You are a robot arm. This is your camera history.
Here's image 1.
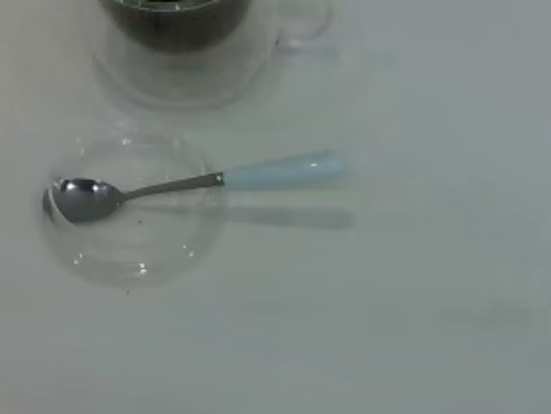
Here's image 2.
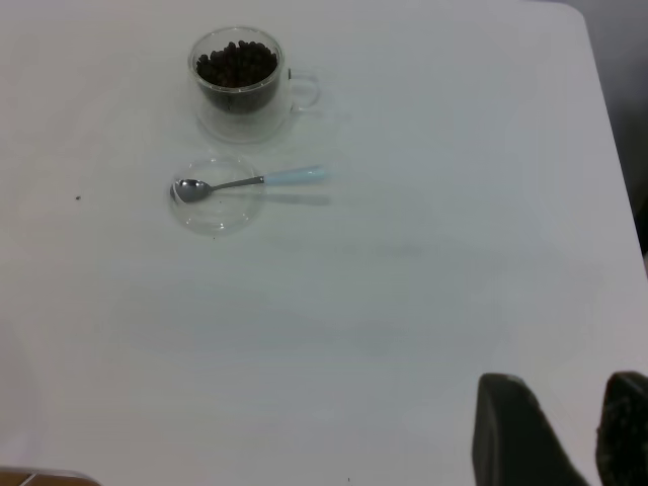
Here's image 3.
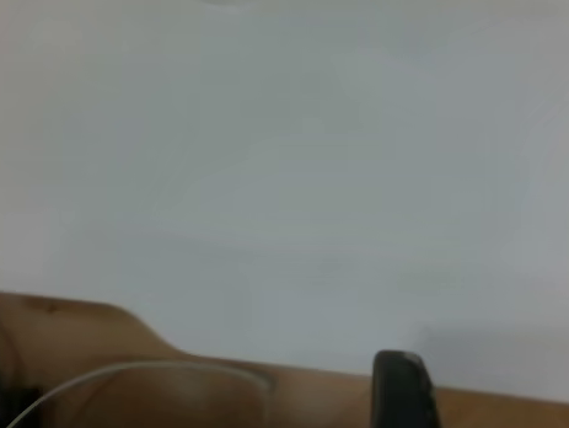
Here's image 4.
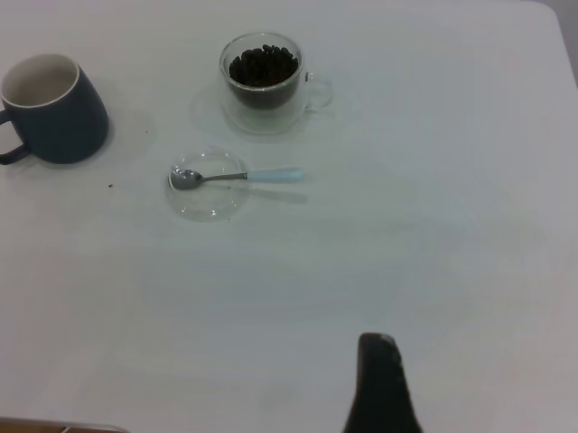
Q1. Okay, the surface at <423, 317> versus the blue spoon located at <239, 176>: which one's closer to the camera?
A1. the surface at <423, 317>

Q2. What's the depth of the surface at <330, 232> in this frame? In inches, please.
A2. about 21.6in

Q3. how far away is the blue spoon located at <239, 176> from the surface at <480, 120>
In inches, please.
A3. about 10.9in

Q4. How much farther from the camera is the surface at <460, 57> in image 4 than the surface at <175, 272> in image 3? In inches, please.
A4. 7.7in

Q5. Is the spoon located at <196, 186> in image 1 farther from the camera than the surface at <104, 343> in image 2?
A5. yes

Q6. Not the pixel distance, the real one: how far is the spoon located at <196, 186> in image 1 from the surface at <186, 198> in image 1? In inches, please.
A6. about 0.3in

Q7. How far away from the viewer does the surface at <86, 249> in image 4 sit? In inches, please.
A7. about 21.6in

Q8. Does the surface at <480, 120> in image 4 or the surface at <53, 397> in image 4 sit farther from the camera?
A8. the surface at <480, 120> in image 4

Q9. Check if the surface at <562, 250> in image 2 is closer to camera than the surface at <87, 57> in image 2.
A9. yes

